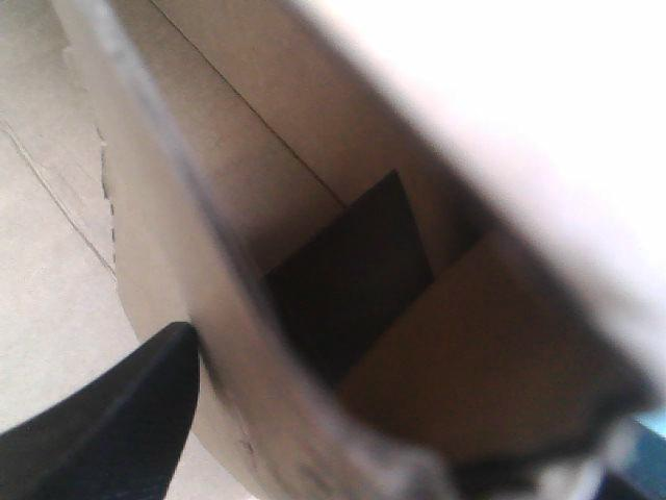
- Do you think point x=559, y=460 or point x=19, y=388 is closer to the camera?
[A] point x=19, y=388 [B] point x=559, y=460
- B
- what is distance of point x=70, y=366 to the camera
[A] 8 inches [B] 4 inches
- A
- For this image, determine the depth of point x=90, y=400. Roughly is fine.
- 3 inches
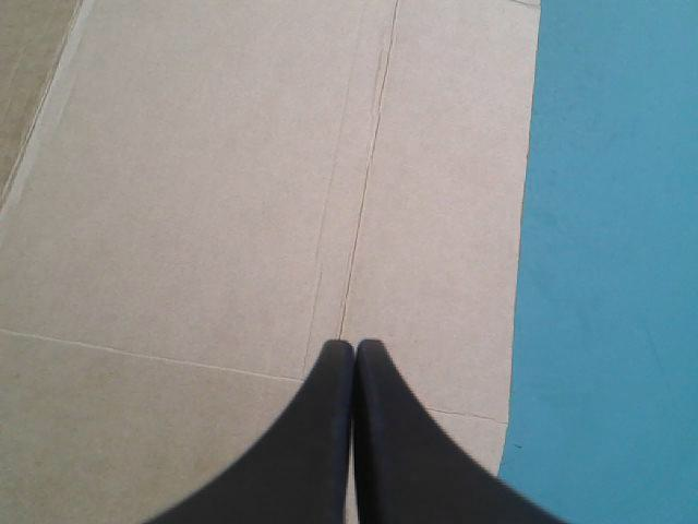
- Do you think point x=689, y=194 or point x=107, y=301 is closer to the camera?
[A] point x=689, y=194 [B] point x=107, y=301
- B
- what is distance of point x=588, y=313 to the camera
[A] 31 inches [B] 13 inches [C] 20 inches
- B
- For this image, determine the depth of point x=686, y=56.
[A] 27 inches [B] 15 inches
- B
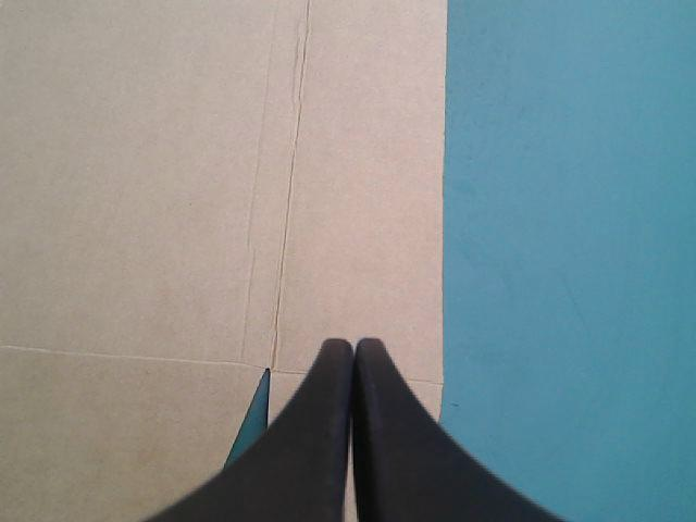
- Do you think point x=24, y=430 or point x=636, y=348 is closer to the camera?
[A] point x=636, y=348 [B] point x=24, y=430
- B
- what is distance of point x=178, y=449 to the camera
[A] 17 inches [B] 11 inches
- B
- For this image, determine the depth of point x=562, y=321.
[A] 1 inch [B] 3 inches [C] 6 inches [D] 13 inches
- D
